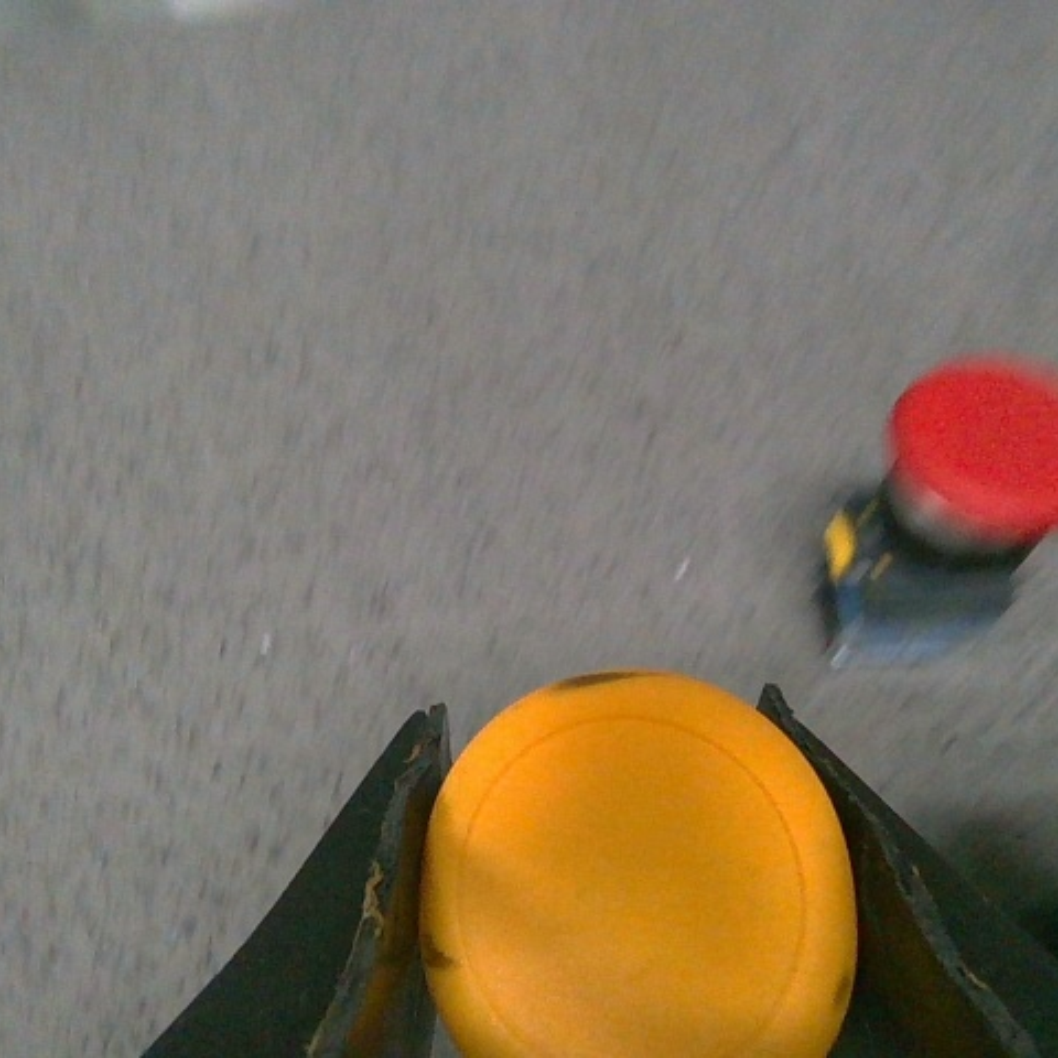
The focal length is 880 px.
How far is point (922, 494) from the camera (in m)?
0.163
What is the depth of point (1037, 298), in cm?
27.5
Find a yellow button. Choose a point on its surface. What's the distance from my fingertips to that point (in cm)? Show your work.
Where the fingertips would meet: pixel (583, 727), depth ≈ 10.2 cm
Yellow button: pixel (642, 891), depth ≈ 7.3 cm
Forward = object depth - fingertip depth = 7.3 - 10.2 = -2.9 cm
Right of the fingertips ≈ 0.3 cm
Down from the fingertips ≈ 0.8 cm
Total distance = √(forward² + right² + down²) = √((-2.9)² + 0.3² + 0.8²) = 3.0 cm
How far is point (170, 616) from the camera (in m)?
0.242
